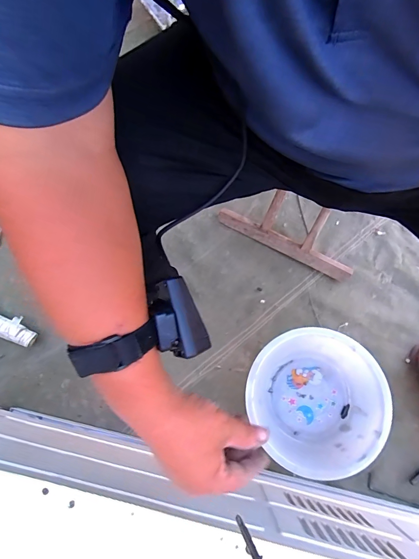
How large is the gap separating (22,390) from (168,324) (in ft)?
1.793

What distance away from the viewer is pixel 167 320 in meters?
0.268

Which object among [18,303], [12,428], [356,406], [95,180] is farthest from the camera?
[18,303]

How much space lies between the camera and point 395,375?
2.232ft

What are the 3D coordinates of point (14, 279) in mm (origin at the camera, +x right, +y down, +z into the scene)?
(-424, -1, 723)

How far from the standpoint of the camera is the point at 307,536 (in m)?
0.399

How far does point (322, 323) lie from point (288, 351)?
9.8 centimetres

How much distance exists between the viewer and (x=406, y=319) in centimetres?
70.9

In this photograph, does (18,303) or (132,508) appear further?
(18,303)

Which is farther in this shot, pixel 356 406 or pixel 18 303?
pixel 18 303

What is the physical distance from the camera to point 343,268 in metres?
0.726

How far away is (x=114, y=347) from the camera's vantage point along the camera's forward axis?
237 mm

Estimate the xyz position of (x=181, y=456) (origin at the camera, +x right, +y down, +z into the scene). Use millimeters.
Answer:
(-23, 144, 271)

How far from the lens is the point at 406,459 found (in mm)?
631

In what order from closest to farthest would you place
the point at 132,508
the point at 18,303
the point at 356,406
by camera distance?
the point at 132,508, the point at 356,406, the point at 18,303

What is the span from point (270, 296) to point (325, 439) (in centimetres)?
30.0

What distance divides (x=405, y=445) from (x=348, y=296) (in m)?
0.306

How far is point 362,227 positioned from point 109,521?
2.422ft

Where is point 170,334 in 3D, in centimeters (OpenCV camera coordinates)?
(-3.1, 4.4, 27.0)

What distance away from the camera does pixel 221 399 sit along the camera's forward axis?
2.153 feet

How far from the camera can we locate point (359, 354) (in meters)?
0.615

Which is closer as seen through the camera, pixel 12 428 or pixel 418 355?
pixel 12 428

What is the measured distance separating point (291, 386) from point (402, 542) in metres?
0.276
